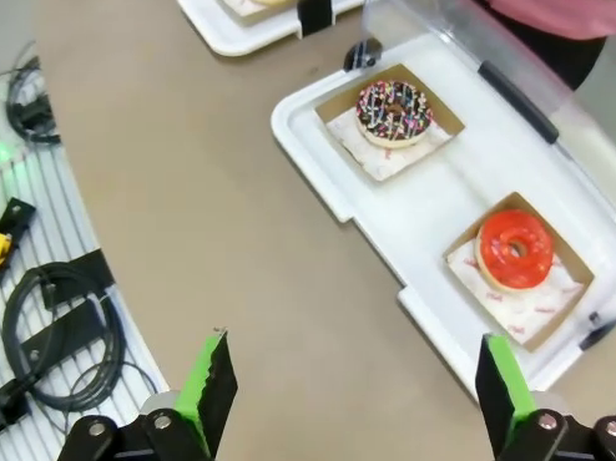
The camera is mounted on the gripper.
Q1. If a scanner read this picture from top to bottom, which of the red-glazed donut @ [513, 243] or the chocolate donut @ [393, 112] would get scanned last? Answer in JSON.
A1. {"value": "the red-glazed donut"}

Q2. If you widened the canvas to add room next to the chocolate donut @ [393, 112] on the side away from the red-glazed donut @ [513, 243], which edge would you extend, right or left? Answer in JSON.
A2. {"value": "left"}

Q3. When the red-glazed donut @ [513, 243] is dragged toward the photo's centre, which side of it leads, right or left? Answer in JSON.
A3. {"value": "left"}

